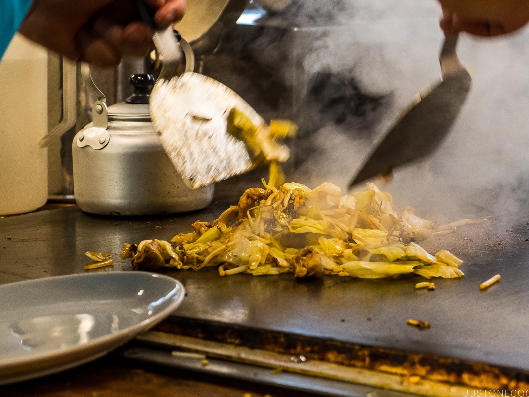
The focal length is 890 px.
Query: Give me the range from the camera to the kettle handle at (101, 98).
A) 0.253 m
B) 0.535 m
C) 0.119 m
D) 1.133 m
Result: D) 1.133 m
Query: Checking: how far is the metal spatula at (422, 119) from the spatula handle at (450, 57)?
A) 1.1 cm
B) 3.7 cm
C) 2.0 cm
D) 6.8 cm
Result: D) 6.8 cm
